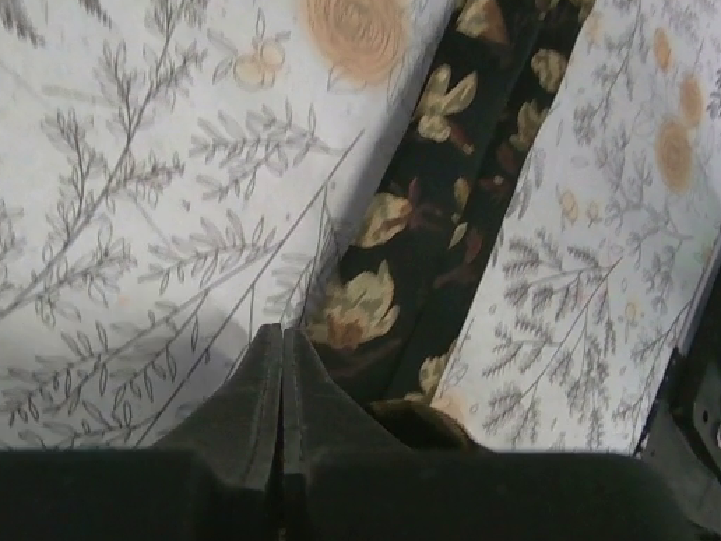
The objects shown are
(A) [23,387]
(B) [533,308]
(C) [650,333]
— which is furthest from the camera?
(C) [650,333]

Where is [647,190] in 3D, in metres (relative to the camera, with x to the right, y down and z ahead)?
(0.142, -0.040, 0.315)

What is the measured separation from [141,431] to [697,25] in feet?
1.231

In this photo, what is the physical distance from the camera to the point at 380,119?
0.198 metres

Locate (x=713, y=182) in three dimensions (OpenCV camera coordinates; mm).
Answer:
(201, -51, 366)

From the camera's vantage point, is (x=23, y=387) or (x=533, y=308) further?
(x=533, y=308)

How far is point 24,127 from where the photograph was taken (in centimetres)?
12.7

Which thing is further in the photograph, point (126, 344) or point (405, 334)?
point (405, 334)

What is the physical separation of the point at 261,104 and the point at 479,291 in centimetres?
10.8

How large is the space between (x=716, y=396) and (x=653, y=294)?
0.066 m

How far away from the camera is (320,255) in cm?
18.0

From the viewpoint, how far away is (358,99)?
0.629ft

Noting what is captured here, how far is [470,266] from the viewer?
0.676 feet

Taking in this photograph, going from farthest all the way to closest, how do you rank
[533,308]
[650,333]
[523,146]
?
1. [650,333]
2. [533,308]
3. [523,146]

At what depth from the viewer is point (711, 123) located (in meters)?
0.370

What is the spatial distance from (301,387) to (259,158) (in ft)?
0.280

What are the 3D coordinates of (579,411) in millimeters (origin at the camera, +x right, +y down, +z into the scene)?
(92, 60, 267)

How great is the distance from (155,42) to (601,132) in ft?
0.704

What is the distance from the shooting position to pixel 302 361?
0.116 meters

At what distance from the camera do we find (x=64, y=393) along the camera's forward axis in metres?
0.131

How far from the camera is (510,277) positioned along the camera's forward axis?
0.785 feet

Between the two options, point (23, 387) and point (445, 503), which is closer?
point (445, 503)

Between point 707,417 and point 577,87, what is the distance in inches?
7.08
